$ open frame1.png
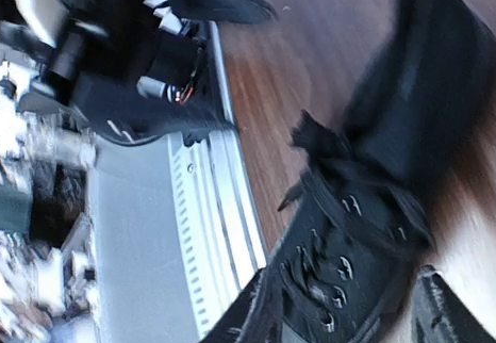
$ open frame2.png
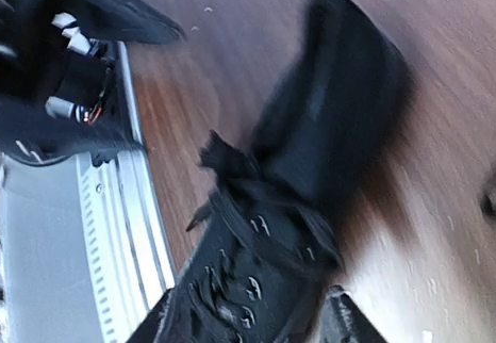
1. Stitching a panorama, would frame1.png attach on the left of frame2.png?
yes
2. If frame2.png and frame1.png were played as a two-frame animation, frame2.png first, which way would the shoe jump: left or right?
right
